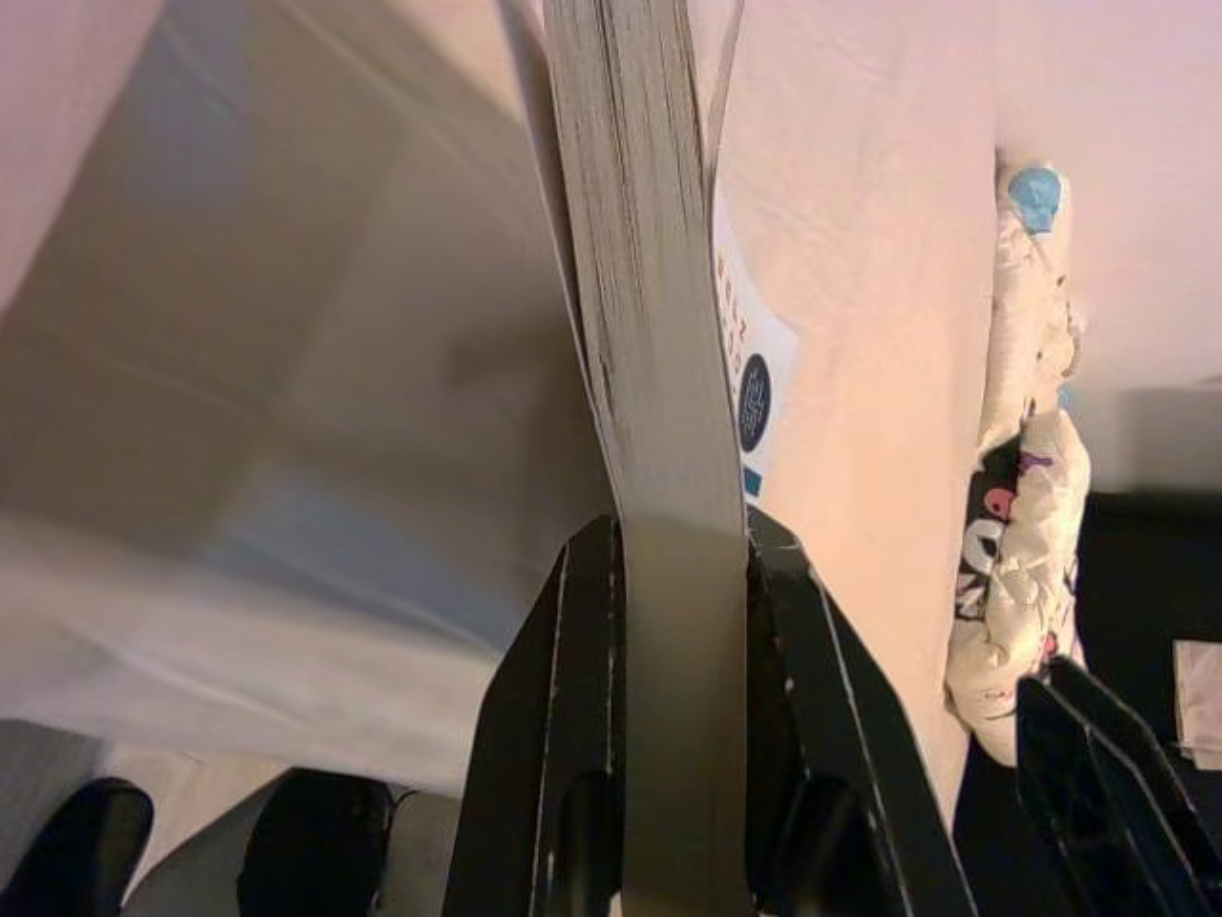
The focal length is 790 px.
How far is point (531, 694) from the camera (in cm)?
7.2
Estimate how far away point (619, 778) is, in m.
0.069
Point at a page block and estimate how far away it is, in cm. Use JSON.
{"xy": [659, 442], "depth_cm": 8.3}
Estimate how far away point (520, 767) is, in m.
0.067
